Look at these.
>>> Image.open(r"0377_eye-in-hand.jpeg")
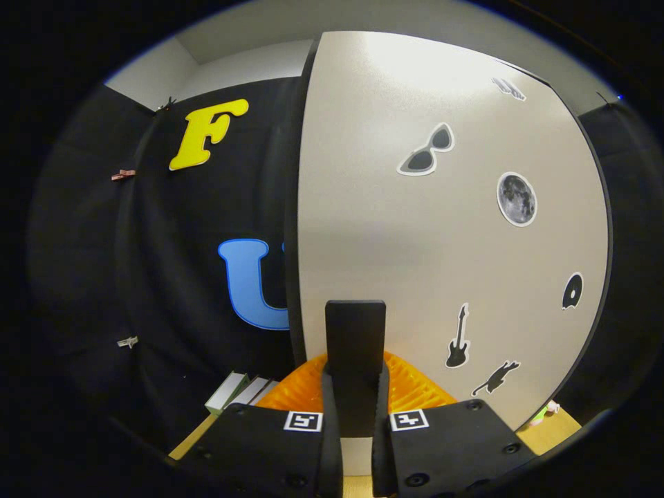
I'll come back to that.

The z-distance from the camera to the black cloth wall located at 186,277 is 610 mm.
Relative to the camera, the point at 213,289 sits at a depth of 607 mm.
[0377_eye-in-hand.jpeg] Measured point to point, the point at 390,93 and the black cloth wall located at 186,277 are 735 mm apart.
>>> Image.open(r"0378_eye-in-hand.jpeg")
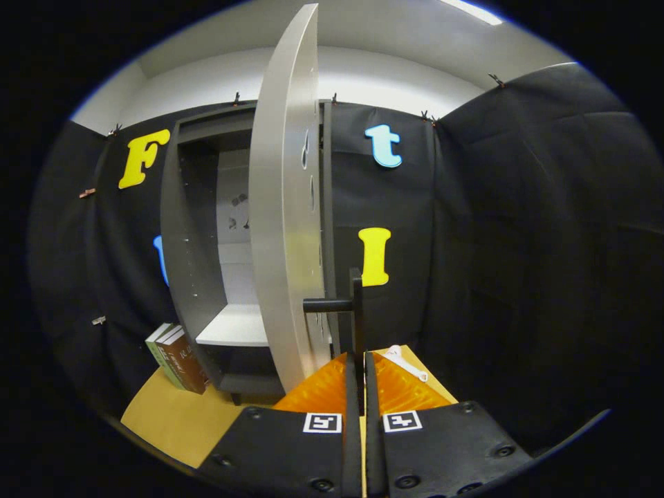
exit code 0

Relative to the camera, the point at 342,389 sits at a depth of 89 mm.
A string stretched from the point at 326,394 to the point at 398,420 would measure 40 mm.
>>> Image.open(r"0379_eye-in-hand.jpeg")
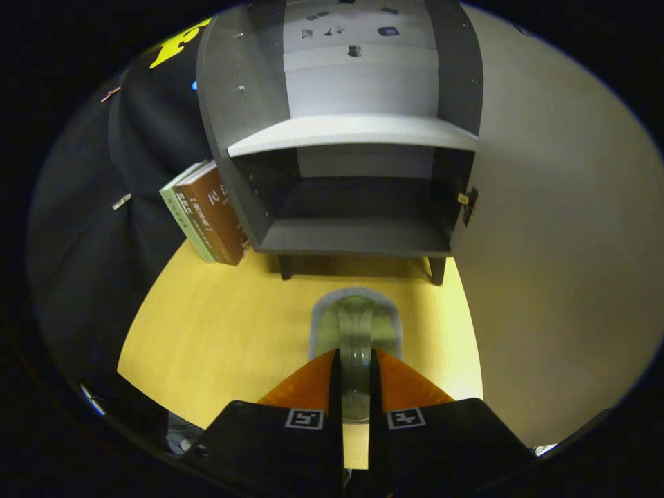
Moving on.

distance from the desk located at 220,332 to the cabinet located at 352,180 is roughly 490 mm
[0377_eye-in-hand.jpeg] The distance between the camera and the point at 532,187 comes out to 122 mm.
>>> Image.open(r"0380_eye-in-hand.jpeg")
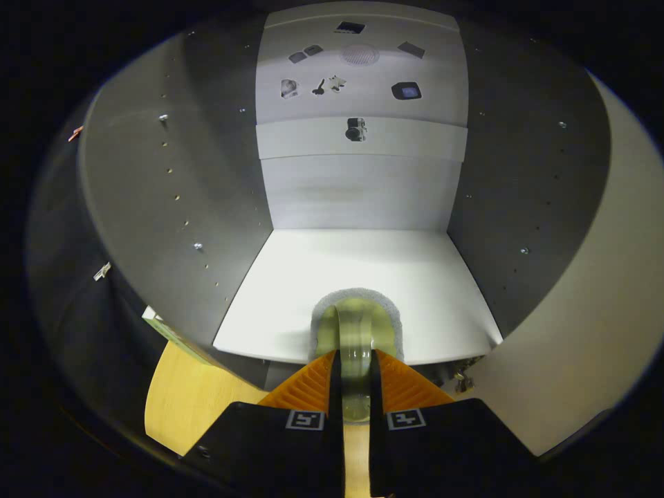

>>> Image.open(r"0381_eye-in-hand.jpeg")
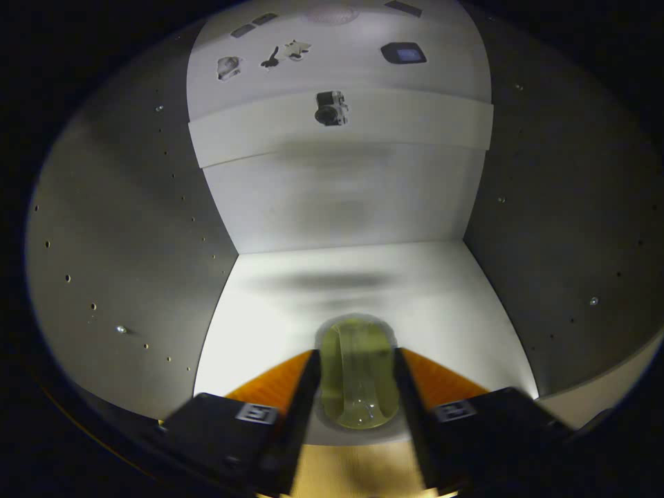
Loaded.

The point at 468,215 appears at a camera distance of 267 mm.
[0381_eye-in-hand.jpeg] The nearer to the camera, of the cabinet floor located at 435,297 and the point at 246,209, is the cabinet floor located at 435,297.
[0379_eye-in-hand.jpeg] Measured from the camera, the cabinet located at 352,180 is 535 mm away.
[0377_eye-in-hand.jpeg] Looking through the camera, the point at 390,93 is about 129 mm away.
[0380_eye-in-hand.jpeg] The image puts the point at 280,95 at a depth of 275 mm.
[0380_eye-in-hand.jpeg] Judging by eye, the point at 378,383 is 92 mm from the camera.
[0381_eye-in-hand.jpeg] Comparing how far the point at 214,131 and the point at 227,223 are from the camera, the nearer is the point at 214,131.
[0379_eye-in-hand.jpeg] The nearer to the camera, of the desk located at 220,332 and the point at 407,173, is the desk located at 220,332.
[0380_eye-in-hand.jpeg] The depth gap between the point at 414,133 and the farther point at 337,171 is 60 mm.
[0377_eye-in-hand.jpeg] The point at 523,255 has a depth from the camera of 125 mm.
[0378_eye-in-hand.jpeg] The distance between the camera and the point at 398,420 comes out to 56 mm.
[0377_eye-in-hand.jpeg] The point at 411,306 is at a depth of 134 mm.
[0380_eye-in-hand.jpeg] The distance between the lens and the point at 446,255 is 331 mm.
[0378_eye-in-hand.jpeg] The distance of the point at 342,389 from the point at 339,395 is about 5 mm.
